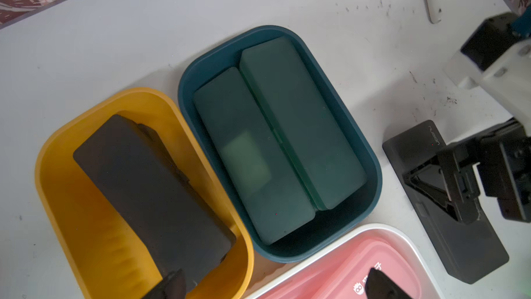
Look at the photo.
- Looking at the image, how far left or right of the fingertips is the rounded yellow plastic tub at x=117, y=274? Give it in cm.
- It's 18 centimeters to the left.
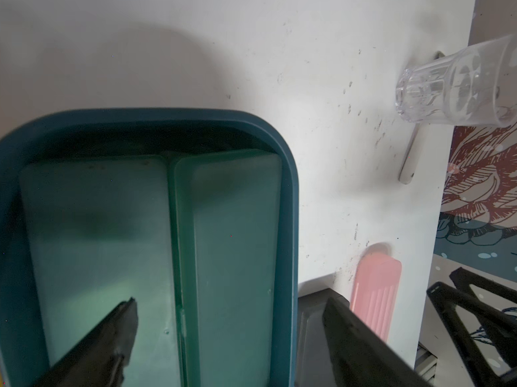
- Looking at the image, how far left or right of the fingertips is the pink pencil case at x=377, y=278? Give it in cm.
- It's 20 centimeters to the right.
